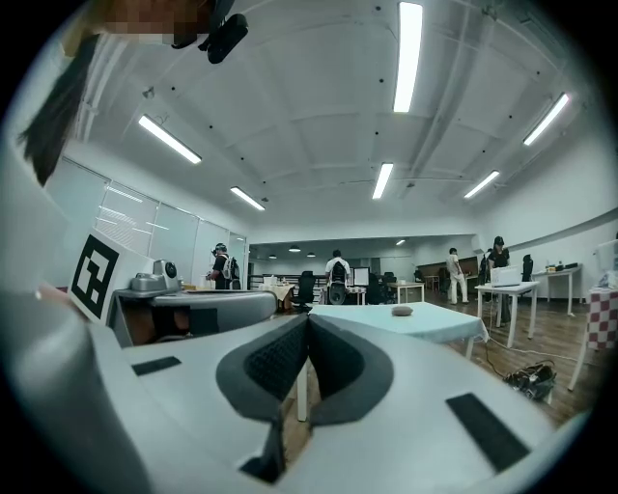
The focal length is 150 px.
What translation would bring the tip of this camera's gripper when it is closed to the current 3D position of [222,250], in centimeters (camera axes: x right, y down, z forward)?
(-163.5, 5.8, 247.1)

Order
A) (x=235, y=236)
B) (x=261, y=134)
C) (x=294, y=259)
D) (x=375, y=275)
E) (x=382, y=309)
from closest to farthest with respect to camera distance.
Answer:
(x=382, y=309) → (x=261, y=134) → (x=375, y=275) → (x=235, y=236) → (x=294, y=259)

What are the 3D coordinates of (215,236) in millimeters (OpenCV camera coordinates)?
(-2534, -215, 3632)

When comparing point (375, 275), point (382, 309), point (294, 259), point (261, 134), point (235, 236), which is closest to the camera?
point (382, 309)

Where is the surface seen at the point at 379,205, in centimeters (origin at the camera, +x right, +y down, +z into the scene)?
(222.5, -124.2, 421.8)

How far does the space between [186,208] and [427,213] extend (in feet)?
21.788

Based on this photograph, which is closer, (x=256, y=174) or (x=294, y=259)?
(x=256, y=174)

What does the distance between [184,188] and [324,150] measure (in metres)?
3.358

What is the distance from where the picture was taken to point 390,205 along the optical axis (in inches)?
162.10

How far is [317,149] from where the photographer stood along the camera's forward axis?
282.0 centimetres

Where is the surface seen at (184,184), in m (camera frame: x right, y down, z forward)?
(-2.910, -1.421, 2.705)

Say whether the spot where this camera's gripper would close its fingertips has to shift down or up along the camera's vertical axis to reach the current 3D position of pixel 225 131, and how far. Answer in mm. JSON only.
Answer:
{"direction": "up", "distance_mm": 2248}

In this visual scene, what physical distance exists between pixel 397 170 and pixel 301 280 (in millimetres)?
3789

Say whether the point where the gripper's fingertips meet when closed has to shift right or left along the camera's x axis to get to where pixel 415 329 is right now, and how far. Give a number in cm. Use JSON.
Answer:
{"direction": "right", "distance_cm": 61.5}

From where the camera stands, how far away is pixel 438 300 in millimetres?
3515

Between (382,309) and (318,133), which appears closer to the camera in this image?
(382,309)

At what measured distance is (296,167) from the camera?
11.146 feet

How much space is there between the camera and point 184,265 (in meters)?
2.697

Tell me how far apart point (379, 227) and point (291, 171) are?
2.968 meters

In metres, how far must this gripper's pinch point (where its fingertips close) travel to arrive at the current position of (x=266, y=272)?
6.218

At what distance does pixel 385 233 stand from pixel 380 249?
2.031 m

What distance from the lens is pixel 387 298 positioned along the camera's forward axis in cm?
335.3

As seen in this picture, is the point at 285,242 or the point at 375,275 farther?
the point at 285,242

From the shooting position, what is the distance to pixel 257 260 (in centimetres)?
612.7

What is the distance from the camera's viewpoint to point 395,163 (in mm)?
2902

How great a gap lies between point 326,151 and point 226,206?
3245mm

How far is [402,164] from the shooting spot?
2.883 metres
